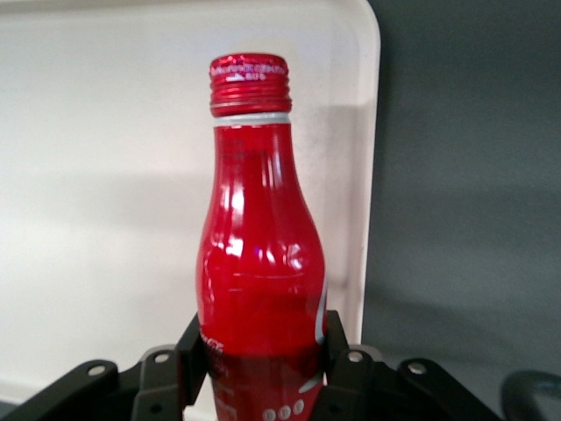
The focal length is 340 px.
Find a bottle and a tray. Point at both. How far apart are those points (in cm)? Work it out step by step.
Bottle: at (261, 289), depth ≈ 10.4 cm
Tray: at (108, 153), depth ≈ 21.5 cm
Difference across the image ≈ 12.2 cm
Depth difference = 21.5 − 10.4 = 11.1 cm
Straight-line distance = √(difference across the image² + depth difference²) = √(12.2² + 11.1²) = 16.5 cm
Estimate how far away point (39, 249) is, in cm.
23.3
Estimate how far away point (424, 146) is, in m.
0.18
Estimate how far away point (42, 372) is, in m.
0.24
